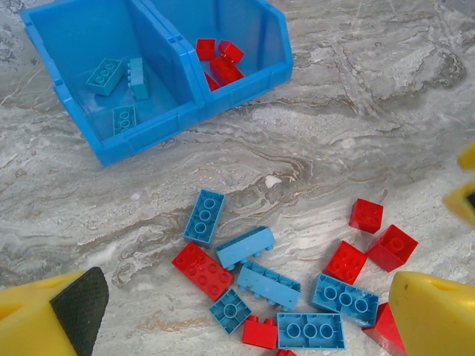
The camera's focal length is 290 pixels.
Relative to the blue brick at [269, 285], which way is the bin at [182, 67] in the photo: right or left? Format: JSON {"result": "left"}
Determine whether the gripper lies to the right or left of the red brick at [201, 269] in image coordinates. Format: JSON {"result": "right"}
As seen in the frame, should the bin at [182, 67] be carried up or down to reach the red brick at [201, 269]? Format: JSON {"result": "down"}
Starting from the blue brick at [269, 285], which way in the image do you go to reach the bin at [182, 67]: up or down? Format: JSON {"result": "up"}
